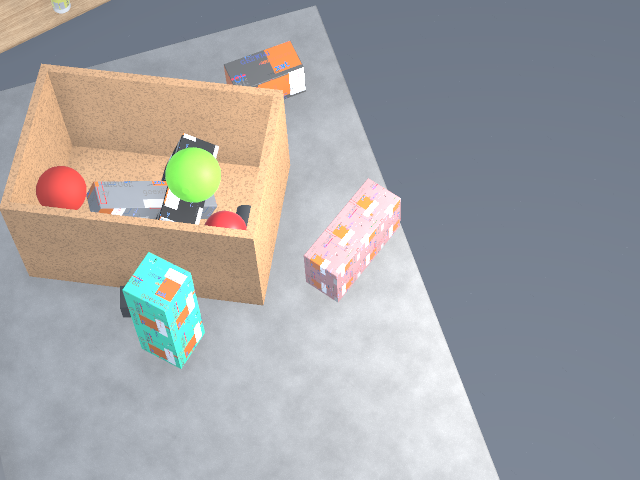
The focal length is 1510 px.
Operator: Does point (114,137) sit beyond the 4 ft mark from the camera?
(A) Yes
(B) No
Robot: A
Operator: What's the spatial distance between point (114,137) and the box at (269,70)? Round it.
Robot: 1 ft
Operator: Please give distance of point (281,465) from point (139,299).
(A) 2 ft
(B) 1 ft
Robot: B
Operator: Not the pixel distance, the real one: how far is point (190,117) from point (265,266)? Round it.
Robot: 1 ft
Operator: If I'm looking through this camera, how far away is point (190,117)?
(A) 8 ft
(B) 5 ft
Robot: A
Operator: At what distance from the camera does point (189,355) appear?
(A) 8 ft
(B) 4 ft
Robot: A
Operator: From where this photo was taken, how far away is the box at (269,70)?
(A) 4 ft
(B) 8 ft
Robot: B
